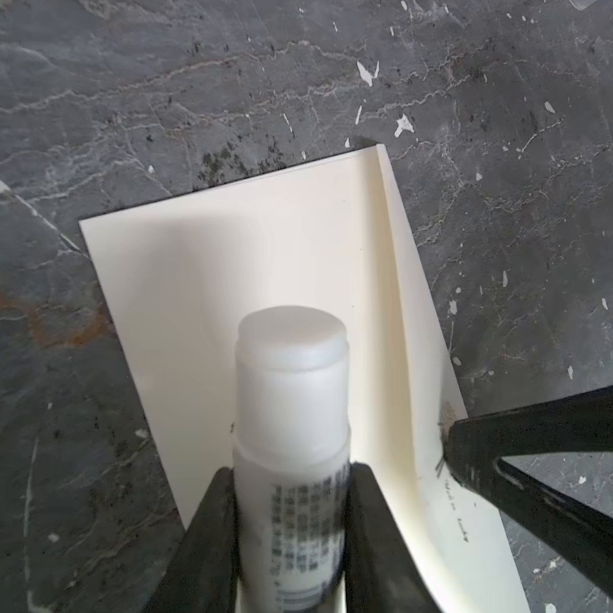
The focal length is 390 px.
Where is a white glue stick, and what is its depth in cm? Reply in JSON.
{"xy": [292, 375], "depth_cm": 7.1}
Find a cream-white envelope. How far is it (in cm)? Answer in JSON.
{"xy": [280, 253], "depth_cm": 12.8}
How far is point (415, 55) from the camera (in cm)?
16.9
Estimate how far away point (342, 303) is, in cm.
13.6
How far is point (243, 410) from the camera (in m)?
0.076
